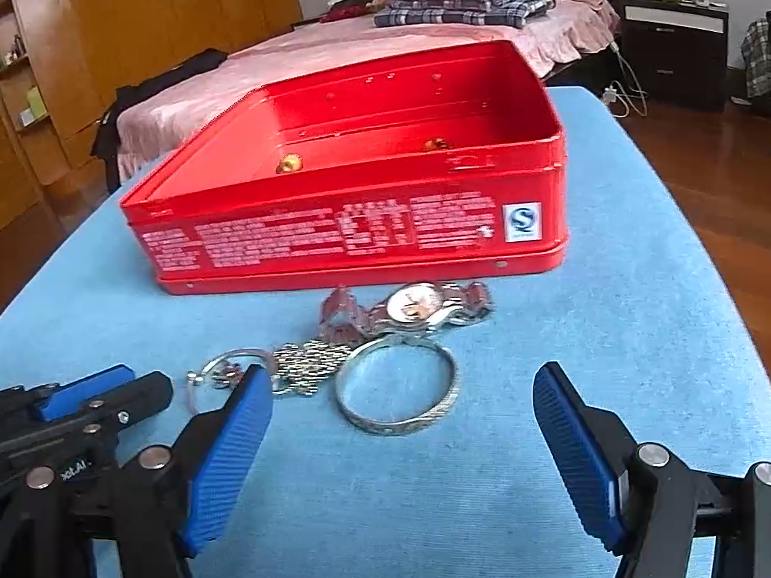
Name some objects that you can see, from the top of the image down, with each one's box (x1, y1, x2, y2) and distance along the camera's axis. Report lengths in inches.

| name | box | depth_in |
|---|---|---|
| red metal box | [121, 41, 568, 294] | 6.9 |
| silver wristwatch | [320, 282, 493, 345] | 7.3 |
| silver bangle bracelet | [335, 333, 460, 435] | 5.9 |
| silver bangle bracelet | [185, 348, 292, 416] | 7.5 |

